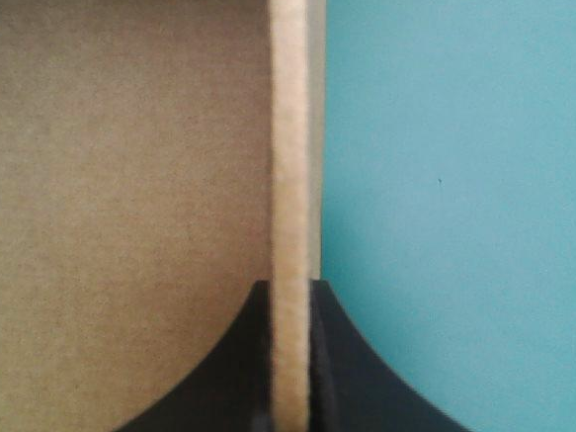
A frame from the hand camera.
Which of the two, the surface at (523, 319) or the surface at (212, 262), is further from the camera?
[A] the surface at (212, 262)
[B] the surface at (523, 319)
[B] the surface at (523, 319)
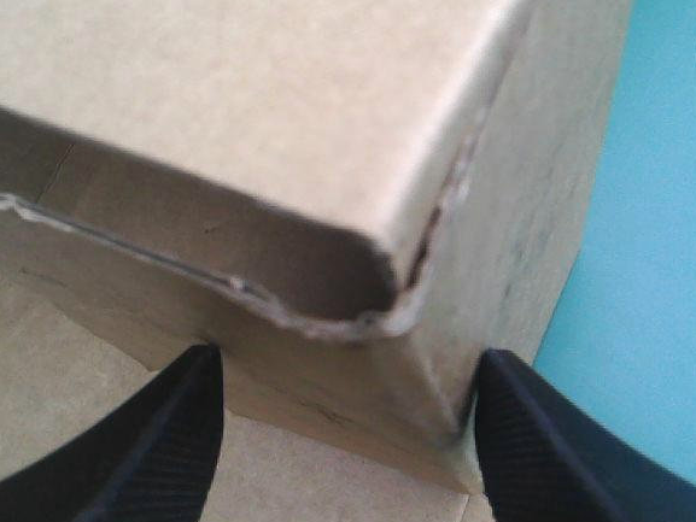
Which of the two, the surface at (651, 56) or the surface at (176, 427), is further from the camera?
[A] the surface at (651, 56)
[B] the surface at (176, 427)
[A] the surface at (651, 56)
